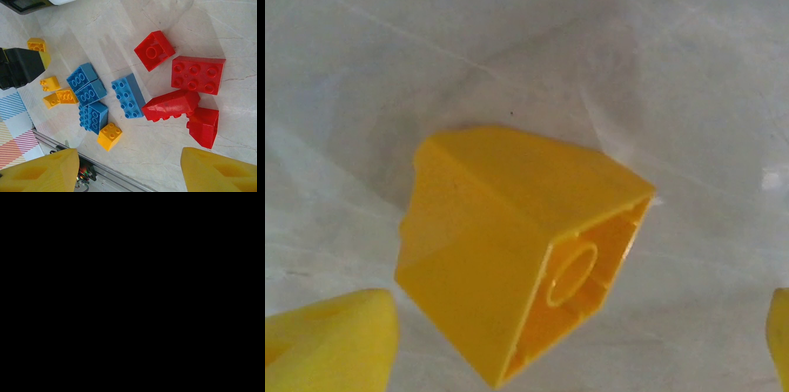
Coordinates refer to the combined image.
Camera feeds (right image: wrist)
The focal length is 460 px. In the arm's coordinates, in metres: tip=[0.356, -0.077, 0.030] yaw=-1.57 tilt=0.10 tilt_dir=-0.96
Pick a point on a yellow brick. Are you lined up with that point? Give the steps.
Yellow brick: at (518, 249)
Spot straight below the gripper: (582, 313)
Offset right in the image ≈ -0.010 m
Offset up in the image ≈ 0.029 m
Image right, in the arm's axes = (cos(yaw), sin(yaw)) = (cos(-1.57), sin(-1.57)) = (0.001, -1.000)
Image up, in the arm's axes = (-sin(yaw), cos(yaw)) = (1.000, 0.001)
Move = offset right × image right + offset up × image up = -0.010 × (0.001, -1.000) + 0.029 × (1.000, 0.001) = (0.029, 0.010) m
New position = tip + move = (0.356, -0.077) + (0.029, 0.010) = (0.385, -0.067) m
Distance to move = √(0.029² + 0.010²) = 0.031 m
Lined up (within 0.02 m)? 0.031 ≥ 0.02, so no
